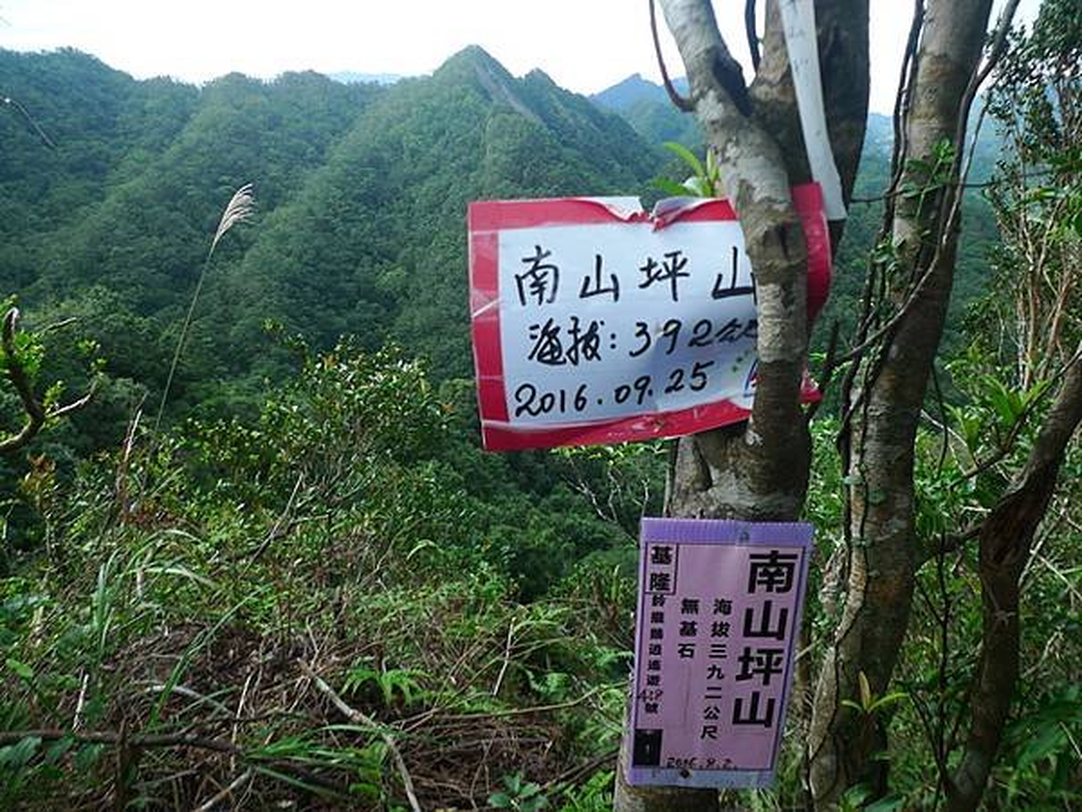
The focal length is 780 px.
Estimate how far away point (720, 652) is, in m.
1.066
